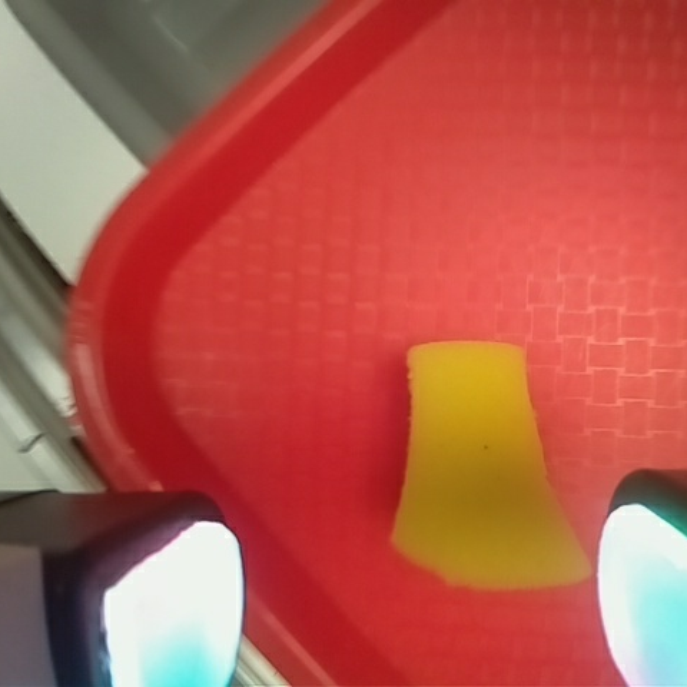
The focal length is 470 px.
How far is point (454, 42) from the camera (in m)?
0.130
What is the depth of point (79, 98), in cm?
13.9
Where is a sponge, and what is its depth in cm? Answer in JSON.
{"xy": [480, 474], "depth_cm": 9.9}
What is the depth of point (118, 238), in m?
0.121
